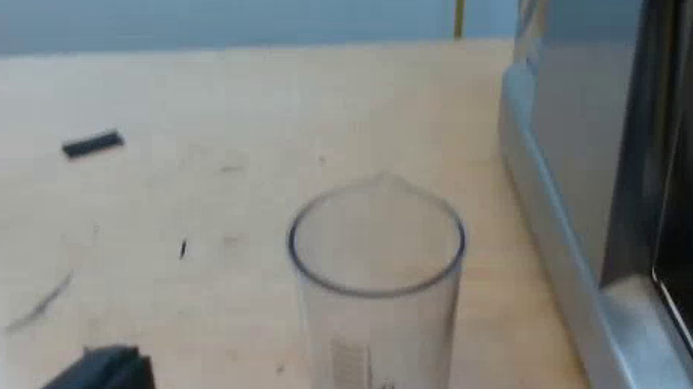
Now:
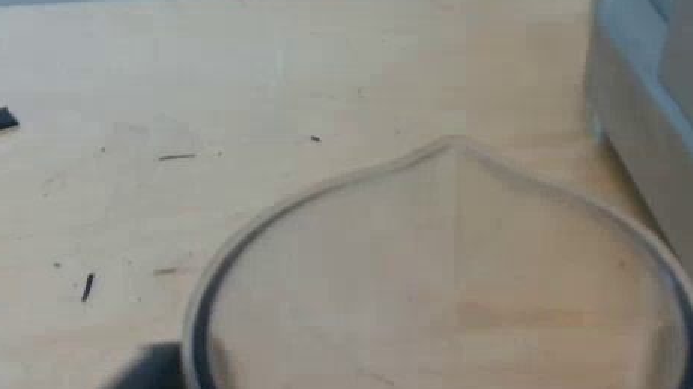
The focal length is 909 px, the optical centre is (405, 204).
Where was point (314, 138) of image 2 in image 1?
[321, 159]
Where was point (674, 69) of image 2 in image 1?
[536, 127]
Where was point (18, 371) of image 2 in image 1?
[148, 295]
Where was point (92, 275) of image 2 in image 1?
[185, 242]
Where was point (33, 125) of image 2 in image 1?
[133, 143]
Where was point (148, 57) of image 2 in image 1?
[206, 97]
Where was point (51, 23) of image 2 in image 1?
[135, 69]
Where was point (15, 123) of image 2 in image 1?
[122, 142]
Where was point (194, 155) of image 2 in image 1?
[243, 167]
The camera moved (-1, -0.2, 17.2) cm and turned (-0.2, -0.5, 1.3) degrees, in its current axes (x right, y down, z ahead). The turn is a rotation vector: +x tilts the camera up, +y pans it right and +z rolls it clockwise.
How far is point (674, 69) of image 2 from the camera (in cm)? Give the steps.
Same point in image 1: (536, 127)
Lens distortion: small
With the camera's turn undone = (536, 127) rotated by (0.2, 0.5, -1.3) degrees = (542, 121)
Disparity in x = 542 − 674 = -132 px
Pixels from centre = 542 − 405 = 137 px
Depth = (focal length × move right − pixels from centre × move ahead) / disparity = (909 × (-1) − 137 × 17.2) / (-132) = (-909 − 2356.4) / (-132) = -3265.4 / (-132) = 24.7 cm
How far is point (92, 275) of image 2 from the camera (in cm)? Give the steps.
Same point in image 1: (185, 242)
Lens distortion: small
With the camera's turn undone = (185, 242) rotated by (0.2, 0.5, -1.3) degrees = (194, 244)
Disparity in x = 194 − 92 = 102 px
Pixels from centre = 194 − 405 = -211 px
Depth = (focal length × move right − pixels from centre × move ahead) / disparity = (909 × (-1) − (-211) × 17.2) / 102 = (-909 − (-3629.2)) / 102 = 2720.2 / 102 = 26.7 cm
